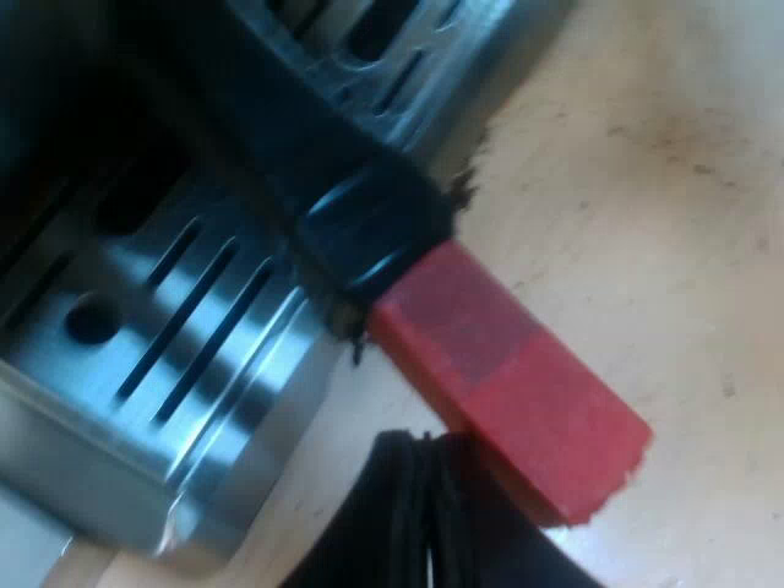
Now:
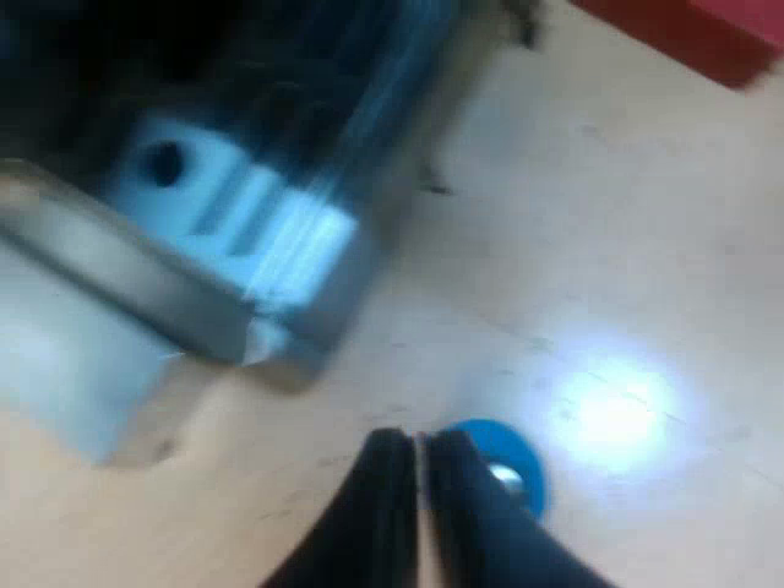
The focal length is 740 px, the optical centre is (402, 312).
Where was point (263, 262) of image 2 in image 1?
[180, 432]
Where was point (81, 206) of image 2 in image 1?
out of view
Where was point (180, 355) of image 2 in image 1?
[71, 542]
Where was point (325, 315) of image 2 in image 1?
[245, 487]
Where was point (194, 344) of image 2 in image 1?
[94, 529]
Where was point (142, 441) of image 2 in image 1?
out of view
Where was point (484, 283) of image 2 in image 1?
hidden
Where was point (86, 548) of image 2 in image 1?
out of view
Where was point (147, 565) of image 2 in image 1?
out of view
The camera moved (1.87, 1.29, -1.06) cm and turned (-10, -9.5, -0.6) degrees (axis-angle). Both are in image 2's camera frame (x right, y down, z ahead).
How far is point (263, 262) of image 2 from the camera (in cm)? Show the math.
Match in image 1: (180, 432)
Lens distortion: small
Without the rotation = (180, 432) rotated by (10, 9.5, 0.6) degrees = (310, 298)
Parallax in x = 310 - 263 = 47 px
Pixels from centre = 310 - 402 = -92 px
Depth = (focal length × move right - pixels from centre × move ahead) / parallax = (740 × 1.87 - (-92) × (-1.06)) / 47 = (1383.8 - 97.52) / 47 = 1286.28 / 47 = 27.4 cm
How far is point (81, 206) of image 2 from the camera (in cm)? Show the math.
Match in image 1: out of view, so can't triangulate
Depth ≈ 27.6 cm
